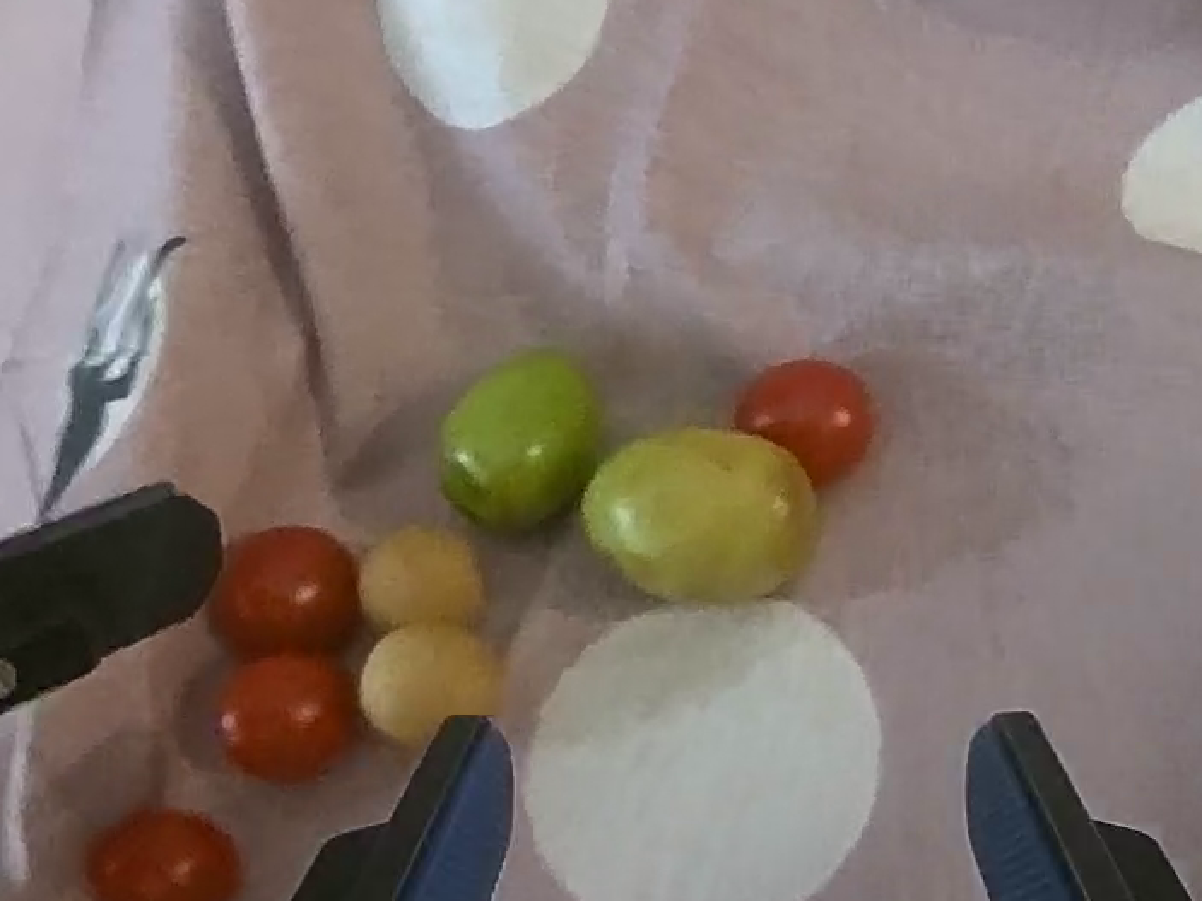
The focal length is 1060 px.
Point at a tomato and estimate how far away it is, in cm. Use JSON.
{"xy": [814, 407], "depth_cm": 21.5}
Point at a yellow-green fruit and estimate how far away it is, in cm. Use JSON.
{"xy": [710, 515], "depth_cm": 19.4}
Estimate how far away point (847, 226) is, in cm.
23.1
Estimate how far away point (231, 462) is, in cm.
21.7
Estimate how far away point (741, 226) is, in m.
0.233
